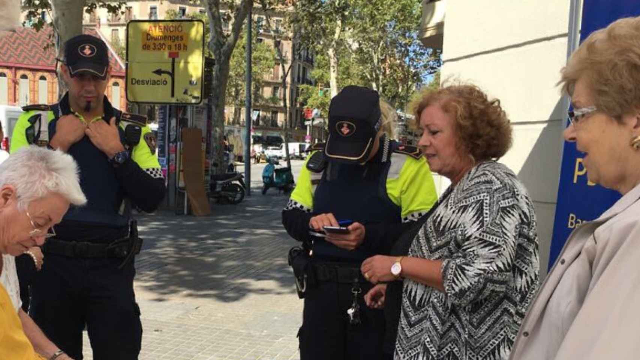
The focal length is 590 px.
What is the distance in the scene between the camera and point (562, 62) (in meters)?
3.97

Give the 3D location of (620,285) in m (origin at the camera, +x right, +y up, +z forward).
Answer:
(0.53, -0.19, 1.05)

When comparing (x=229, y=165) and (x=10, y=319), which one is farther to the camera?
(x=229, y=165)

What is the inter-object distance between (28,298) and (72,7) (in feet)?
16.9

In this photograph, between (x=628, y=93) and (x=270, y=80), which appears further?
(x=270, y=80)

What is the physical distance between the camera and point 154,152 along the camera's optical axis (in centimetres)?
300

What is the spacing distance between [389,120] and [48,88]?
156ft

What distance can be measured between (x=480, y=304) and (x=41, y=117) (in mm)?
2211

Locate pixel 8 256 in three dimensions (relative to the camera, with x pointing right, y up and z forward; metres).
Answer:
(-1.12, -0.27, 2.14)

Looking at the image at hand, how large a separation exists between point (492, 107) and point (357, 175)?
76 centimetres

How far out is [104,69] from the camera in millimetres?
2895

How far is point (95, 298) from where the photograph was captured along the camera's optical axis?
2.71 metres

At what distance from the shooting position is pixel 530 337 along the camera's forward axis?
4.48 feet

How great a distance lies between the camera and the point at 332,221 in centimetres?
255

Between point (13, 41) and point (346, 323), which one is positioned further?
point (13, 41)

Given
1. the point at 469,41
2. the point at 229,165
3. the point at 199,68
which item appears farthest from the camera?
the point at 229,165

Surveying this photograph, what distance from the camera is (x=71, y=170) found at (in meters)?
2.09

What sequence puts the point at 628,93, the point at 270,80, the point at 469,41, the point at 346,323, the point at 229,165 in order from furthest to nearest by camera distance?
the point at 270,80 > the point at 229,165 > the point at 469,41 > the point at 346,323 > the point at 628,93

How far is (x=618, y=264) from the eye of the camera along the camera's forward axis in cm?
106

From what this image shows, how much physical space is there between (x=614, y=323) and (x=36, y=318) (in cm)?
250

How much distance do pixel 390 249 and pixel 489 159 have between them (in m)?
0.65

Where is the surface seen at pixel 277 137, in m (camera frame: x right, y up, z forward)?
(-3.68, 3.62, 50.94)

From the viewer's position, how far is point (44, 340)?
2.18 meters
